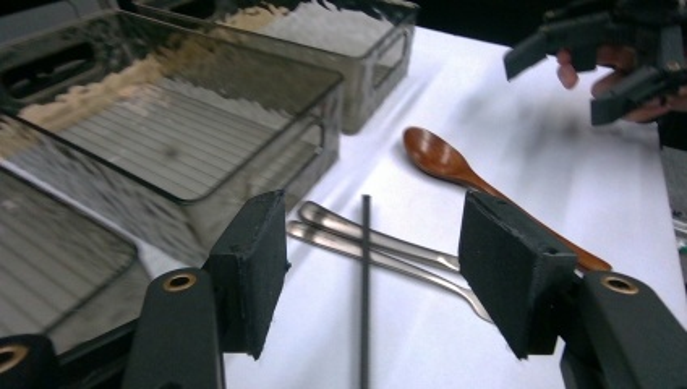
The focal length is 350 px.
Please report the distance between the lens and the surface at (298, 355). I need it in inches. Along the camera's viewing axis, the surface at (298, 355) is 7.6 in out.
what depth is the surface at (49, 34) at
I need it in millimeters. The range from the camera to the surface at (49, 34) is 300 mm.
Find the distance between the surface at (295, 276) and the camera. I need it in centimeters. The range from the camera to the surface at (295, 276) is 22.8 cm.
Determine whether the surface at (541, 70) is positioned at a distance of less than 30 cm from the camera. no
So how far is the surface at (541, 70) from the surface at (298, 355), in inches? Between the surface at (541, 70) and the surface at (298, 355), the distance is 17.2 in.
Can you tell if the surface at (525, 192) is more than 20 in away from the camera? no
